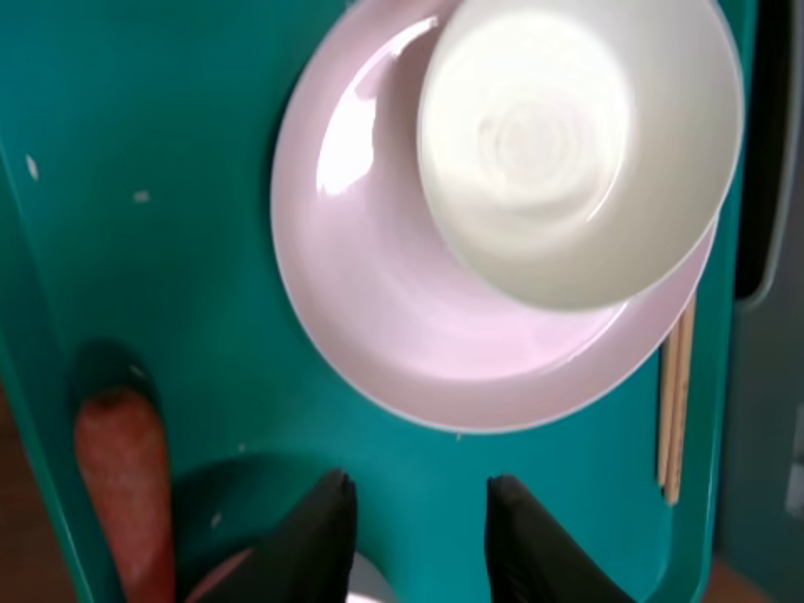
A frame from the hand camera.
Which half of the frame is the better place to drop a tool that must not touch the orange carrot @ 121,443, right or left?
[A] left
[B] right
B
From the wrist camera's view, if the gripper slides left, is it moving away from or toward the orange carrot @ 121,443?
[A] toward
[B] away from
A
